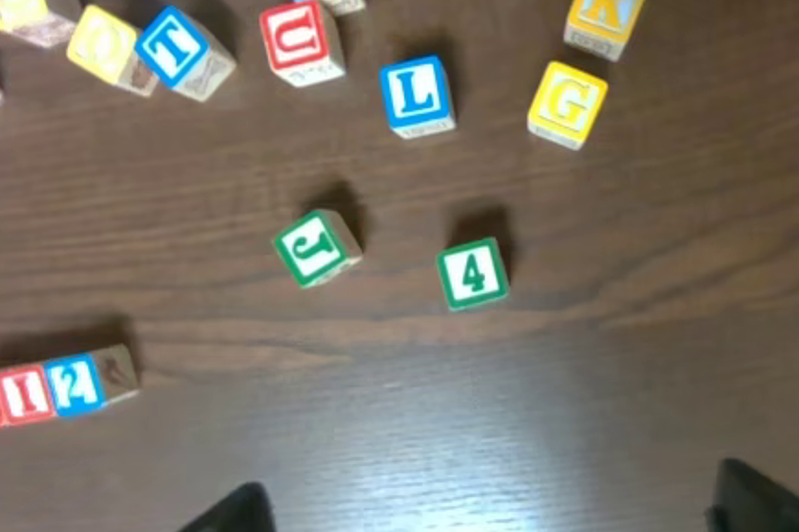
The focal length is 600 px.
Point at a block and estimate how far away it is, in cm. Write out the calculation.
Location: (568, 101)
Edges: (552, 139), (580, 71)
Apparent span = sqrt((580 - 552)^2 + (139 - 71)^2) = 74 px
Real span ≈ 3.3 cm
Depth = focal length * real span / apparent span = 600 * 3.3 / 74 = 26.8 cm
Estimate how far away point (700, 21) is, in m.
0.302
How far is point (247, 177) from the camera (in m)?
0.330
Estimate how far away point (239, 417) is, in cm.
34.6
